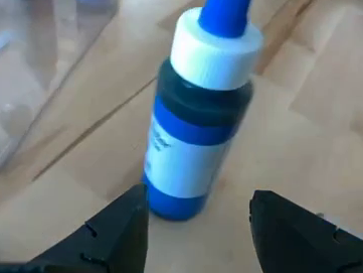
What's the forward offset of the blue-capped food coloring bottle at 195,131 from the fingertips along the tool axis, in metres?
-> 0.012 meters
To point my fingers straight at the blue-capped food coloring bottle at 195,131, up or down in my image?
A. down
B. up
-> B
